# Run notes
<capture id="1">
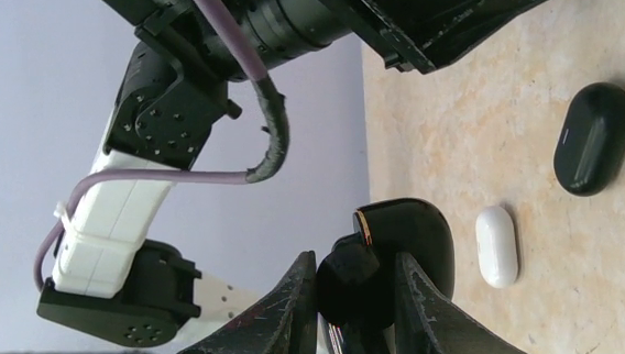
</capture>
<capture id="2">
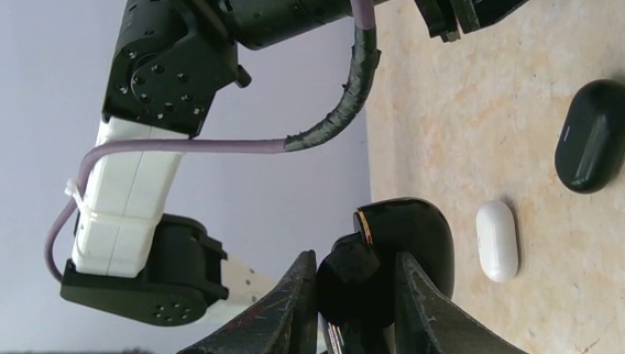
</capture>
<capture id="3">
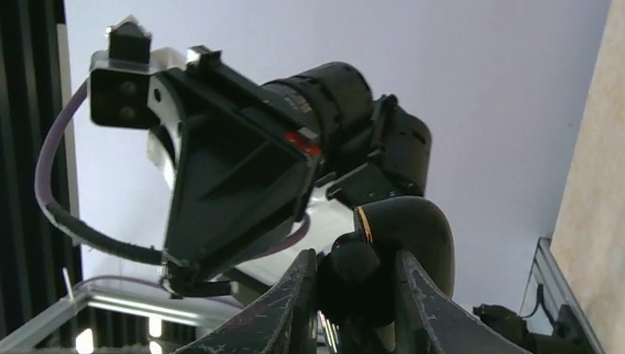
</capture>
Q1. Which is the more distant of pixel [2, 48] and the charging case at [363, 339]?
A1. pixel [2, 48]

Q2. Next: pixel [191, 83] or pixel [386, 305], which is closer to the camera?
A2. pixel [386, 305]

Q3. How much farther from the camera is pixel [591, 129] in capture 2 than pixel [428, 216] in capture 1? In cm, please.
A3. 8.7 cm

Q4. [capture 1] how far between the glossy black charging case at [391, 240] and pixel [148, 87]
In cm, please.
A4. around 21.3 cm

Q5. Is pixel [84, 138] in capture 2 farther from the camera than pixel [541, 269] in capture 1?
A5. yes

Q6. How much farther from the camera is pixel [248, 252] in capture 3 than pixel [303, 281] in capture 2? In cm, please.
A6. 12.4 cm

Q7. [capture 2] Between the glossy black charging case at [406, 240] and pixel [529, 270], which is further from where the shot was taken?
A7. pixel [529, 270]

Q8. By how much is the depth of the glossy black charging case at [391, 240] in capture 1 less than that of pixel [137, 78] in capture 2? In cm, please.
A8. 13.3 cm

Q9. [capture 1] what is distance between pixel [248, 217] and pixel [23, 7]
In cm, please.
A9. around 51.2 cm

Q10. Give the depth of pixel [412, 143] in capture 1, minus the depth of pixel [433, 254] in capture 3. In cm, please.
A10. 46.8 cm

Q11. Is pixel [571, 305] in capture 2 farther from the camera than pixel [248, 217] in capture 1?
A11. no

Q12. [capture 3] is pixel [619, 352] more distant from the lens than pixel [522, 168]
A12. no

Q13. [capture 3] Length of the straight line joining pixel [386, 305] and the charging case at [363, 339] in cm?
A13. around 1.2 cm

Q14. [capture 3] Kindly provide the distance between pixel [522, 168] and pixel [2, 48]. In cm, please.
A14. around 226.7 cm

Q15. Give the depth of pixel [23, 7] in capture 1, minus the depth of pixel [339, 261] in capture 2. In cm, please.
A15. 72.8 cm

